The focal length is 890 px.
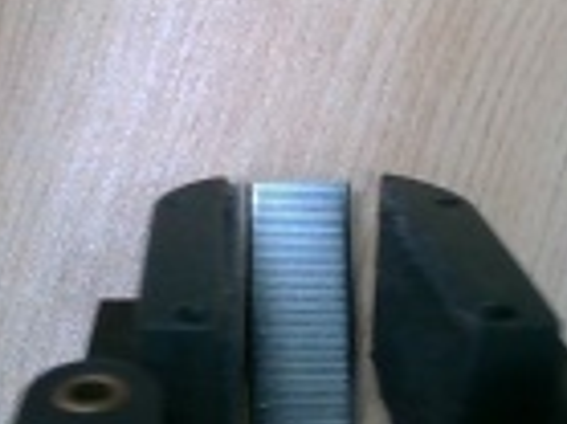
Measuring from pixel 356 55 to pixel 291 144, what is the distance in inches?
0.61

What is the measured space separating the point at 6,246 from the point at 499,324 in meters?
0.070

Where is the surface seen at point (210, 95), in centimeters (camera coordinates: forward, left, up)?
(12.1, 1.0, 1.6)

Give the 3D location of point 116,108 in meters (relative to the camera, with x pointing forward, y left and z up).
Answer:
(0.121, 0.023, 0.014)

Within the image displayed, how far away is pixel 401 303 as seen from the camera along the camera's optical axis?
89mm

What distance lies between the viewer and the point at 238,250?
0.301 feet

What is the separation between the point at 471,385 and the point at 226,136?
0.186 ft

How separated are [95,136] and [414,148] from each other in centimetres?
4.3

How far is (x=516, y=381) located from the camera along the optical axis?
0.074 m

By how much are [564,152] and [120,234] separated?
0.195 feet

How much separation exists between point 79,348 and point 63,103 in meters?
0.034

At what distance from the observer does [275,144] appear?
12.0 cm

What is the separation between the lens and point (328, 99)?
121 millimetres

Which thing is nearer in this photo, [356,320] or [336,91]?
[356,320]

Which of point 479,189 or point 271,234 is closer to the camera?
point 271,234

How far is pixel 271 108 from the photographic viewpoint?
121 millimetres

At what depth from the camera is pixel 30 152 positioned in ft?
0.392

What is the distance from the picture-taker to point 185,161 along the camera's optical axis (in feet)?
0.391

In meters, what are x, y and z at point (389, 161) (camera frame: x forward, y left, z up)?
(0.119, -0.014, 0.007)

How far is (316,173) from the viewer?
118 mm
